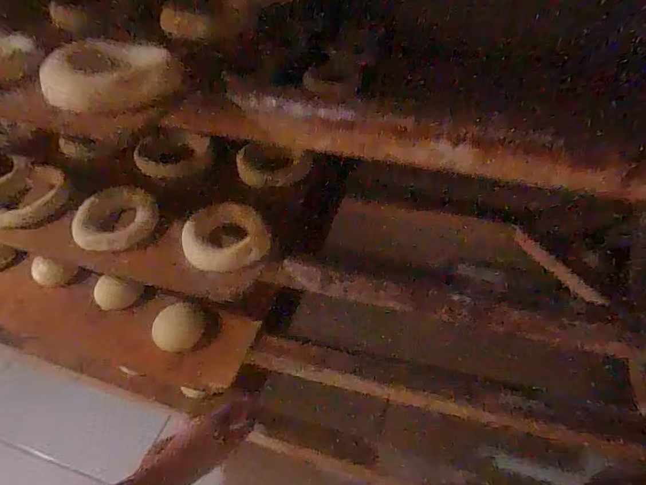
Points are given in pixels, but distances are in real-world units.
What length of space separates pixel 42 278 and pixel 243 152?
0.949 feet

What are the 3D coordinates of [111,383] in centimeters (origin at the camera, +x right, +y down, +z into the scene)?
(-28.2, 18.7, 53.8)

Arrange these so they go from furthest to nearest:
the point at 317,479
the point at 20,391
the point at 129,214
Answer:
1. the point at 20,391
2. the point at 317,479
3. the point at 129,214

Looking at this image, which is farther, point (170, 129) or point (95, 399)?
point (95, 399)

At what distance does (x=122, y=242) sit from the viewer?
1.153 ft

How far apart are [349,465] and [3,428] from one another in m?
0.747

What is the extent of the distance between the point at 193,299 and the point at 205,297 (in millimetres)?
13

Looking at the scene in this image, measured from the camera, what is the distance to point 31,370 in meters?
0.918

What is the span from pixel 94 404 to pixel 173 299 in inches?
25.73

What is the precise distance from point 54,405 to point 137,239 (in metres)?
0.764

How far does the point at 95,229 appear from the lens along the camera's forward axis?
0.353m

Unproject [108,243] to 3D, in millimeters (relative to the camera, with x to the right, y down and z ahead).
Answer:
(-185, 1, 348)

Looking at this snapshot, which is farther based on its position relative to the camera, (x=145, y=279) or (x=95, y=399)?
(x=95, y=399)

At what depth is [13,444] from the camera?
2.660ft

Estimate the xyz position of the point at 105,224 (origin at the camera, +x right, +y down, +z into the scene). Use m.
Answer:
(-0.193, -0.016, 0.358)

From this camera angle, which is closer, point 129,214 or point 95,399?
point 129,214

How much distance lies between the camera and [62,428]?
2.808 ft

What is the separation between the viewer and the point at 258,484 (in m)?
0.736

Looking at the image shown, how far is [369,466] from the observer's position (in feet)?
1.757

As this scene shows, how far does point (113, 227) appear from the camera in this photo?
35.6 centimetres

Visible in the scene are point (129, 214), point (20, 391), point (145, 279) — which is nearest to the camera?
point (129, 214)

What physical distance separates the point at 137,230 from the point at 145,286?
0.337ft

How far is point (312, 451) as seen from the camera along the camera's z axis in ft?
1.829
